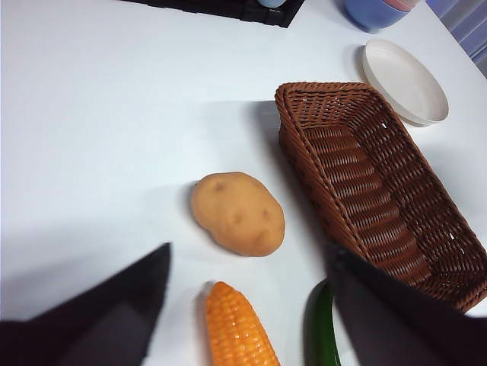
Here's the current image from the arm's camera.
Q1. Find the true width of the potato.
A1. Close to 9 cm.

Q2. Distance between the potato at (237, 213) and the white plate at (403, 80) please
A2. I'd say 56 cm.

